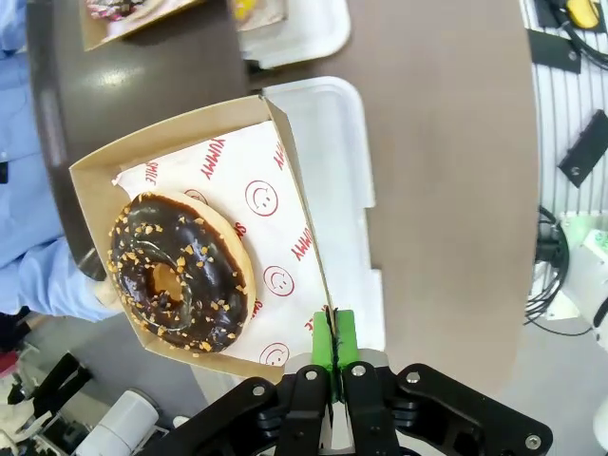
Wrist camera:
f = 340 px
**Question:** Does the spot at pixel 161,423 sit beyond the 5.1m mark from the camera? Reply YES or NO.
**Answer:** NO

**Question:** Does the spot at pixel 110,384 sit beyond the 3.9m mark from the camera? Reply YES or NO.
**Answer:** NO

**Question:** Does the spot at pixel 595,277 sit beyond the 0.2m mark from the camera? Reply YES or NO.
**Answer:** YES

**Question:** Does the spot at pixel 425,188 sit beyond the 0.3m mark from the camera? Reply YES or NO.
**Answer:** YES

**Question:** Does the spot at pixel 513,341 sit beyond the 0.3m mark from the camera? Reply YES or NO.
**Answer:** YES

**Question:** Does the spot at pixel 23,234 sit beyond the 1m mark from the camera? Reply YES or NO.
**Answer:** NO

